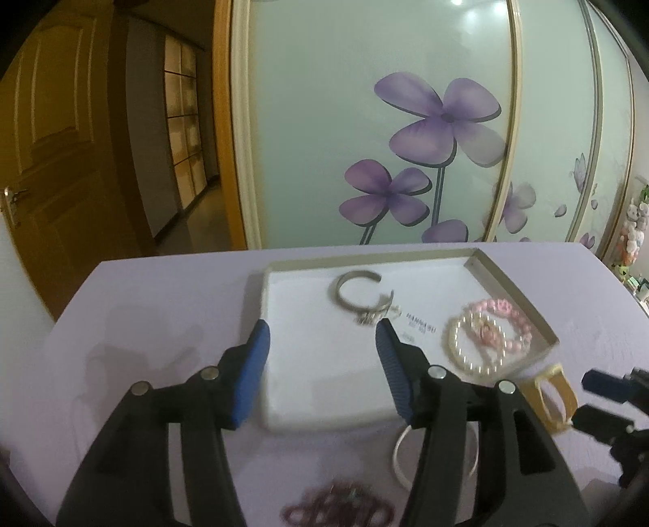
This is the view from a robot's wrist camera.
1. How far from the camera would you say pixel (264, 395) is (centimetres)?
16.0 cm
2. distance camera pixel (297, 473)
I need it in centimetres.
12.6 cm
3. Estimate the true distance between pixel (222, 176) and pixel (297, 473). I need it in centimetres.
62.0 cm
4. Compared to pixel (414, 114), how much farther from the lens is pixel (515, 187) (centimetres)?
17.4 cm
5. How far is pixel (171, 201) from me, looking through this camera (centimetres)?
204.3 cm
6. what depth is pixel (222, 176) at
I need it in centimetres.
56.7 cm
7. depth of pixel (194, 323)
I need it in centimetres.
23.7 cm
